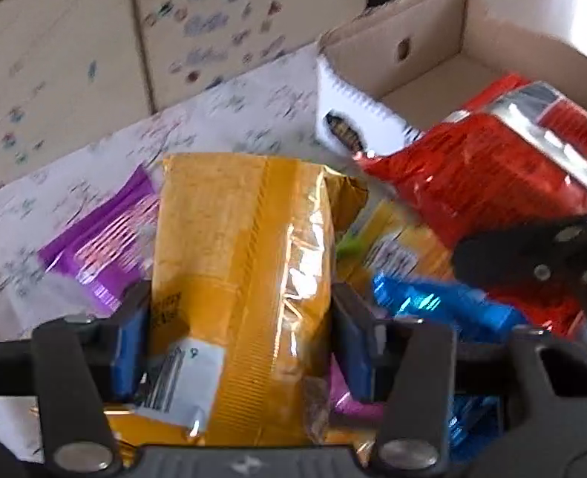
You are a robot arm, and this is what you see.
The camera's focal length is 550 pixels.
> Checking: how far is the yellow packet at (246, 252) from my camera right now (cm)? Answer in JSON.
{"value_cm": 12.5}
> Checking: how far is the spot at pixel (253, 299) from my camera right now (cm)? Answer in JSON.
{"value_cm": 12.0}
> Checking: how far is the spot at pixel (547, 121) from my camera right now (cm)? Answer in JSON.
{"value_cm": 18.1}
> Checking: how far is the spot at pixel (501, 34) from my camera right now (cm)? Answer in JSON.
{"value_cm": 44.8}
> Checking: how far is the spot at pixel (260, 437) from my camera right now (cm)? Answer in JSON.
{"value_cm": 10.9}
